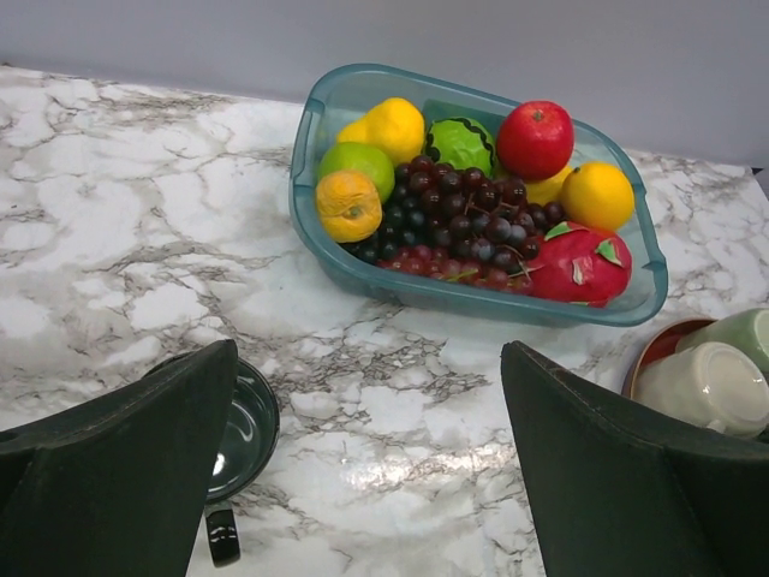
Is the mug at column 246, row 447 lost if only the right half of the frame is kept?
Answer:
Yes
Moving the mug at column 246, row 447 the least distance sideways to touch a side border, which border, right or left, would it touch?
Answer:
Left
